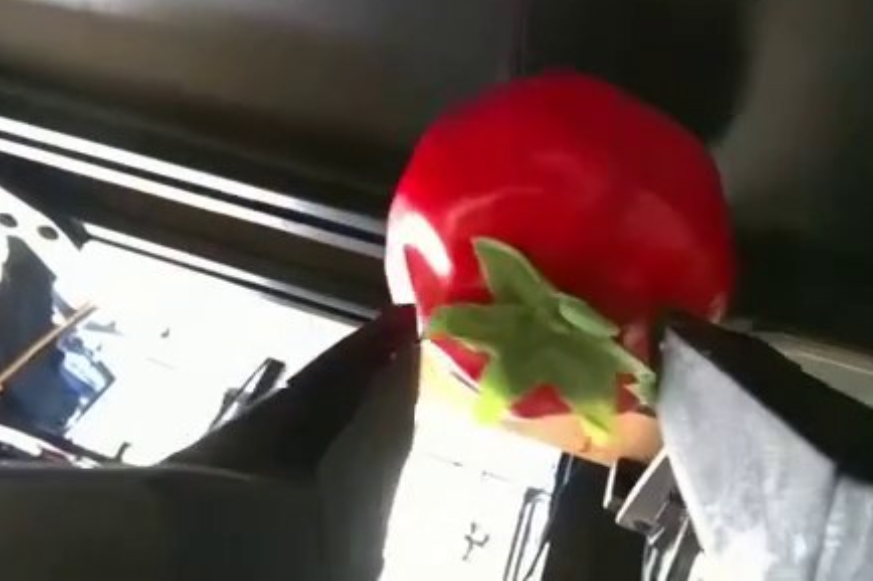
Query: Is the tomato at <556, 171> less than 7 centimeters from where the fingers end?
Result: Yes.
